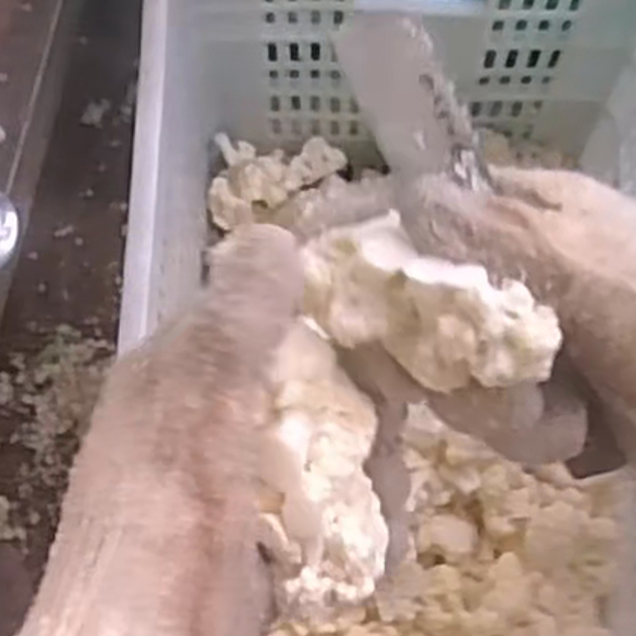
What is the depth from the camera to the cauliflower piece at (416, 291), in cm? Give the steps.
Edge pixels: (305, 243), (548, 378)
True size across the line of sight: about 8.1 cm
Apparent size = sqrt((548 - 305)^2 + (378 - 243)^2) = 278 px
Focal length: about 1070 px
Depth = focal length * true size / apparent size = 1070 * 8.1 / 278 = 31.2 cm
